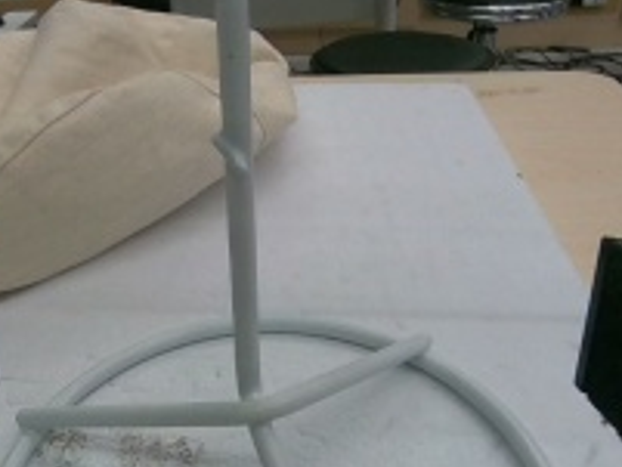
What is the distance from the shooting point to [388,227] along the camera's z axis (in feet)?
0.91

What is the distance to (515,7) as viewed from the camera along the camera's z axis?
1.50m

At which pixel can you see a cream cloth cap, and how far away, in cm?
(23, 153), 22.1 cm

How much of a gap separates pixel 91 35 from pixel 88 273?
5.42 inches

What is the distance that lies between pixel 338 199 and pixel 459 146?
83 millimetres

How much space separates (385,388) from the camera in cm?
20.0

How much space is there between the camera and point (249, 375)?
0.494 feet

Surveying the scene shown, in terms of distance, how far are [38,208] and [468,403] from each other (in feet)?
0.51

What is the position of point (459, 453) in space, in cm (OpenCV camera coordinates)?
(3.8, 5.7, 18.0)

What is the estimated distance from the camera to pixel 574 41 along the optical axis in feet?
8.74

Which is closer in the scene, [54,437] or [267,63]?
[54,437]

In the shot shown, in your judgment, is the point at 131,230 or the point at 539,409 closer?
the point at 539,409

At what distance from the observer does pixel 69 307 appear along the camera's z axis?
22.8 centimetres

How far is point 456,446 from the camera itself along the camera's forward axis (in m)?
0.18

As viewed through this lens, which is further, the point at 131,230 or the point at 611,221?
the point at 611,221

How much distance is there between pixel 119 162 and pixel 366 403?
12.4 centimetres

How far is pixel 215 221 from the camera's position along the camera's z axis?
0.28 metres

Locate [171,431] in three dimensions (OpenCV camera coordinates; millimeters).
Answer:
(-39, 55, 183)
